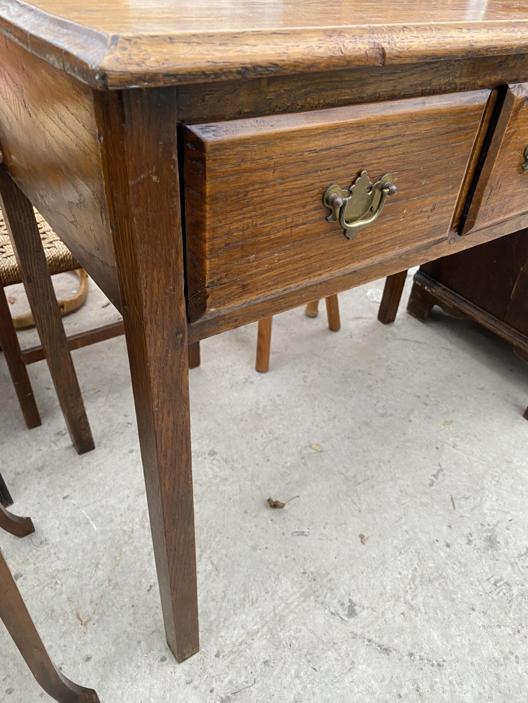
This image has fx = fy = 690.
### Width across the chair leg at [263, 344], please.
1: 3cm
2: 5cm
1

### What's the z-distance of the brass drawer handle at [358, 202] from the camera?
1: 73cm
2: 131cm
1

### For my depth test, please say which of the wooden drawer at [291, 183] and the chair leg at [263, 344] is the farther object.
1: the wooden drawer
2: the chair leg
2

